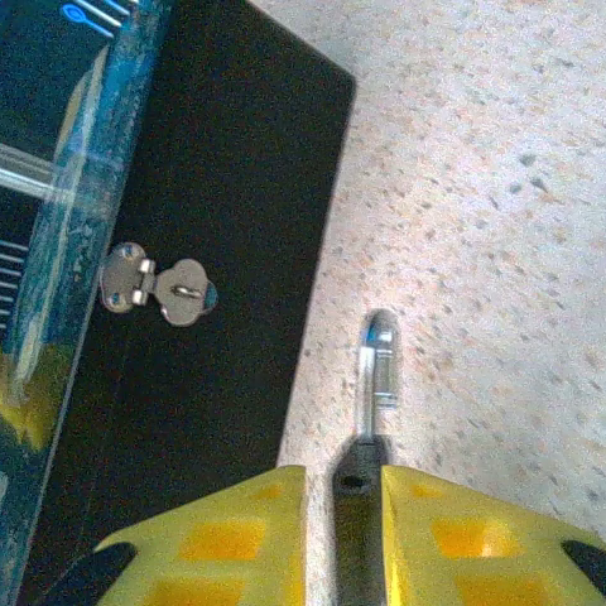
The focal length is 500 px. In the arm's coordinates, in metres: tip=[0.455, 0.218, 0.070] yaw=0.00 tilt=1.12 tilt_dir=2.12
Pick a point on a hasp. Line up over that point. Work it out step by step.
Hasp: at (159, 284)
Going straight down, the gripper lands at: (348, 491)
Error right in the image ~ -0.075 m
Error up in the image ~ 0.068 m
Image right, in the arm's axes = (cos(yaw), sin(yaw)) = (cos(0.00), sin(0.00)) = (1.000, 0.000)
Image up, in the arm's axes = (-sin(yaw), cos(yaw)) = (0.000, 1.000)
Move = error right * image right + error up * image up = -0.075 * (1.000, 0.000) + 0.068 * (0.000, 1.000) = (-0.075, 0.068) m
New position = tip + move = (0.455, 0.218) + (-0.075, 0.068) = (0.380, 0.286) m
Length of the move = sqrt((-0.075)**2 + 0.068**2) = 0.101 m
Already lined up (within 0.02 m)? 0.101 >= 0.02, so no
